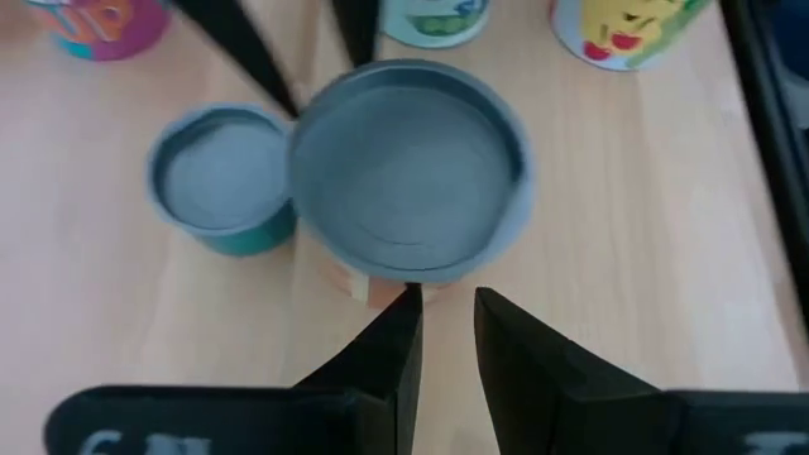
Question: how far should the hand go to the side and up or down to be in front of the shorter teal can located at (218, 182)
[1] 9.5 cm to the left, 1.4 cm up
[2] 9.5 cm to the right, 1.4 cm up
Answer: 1

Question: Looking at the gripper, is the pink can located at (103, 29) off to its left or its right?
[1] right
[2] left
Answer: 2

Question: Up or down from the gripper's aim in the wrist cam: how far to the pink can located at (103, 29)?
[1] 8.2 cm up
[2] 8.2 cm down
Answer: 1

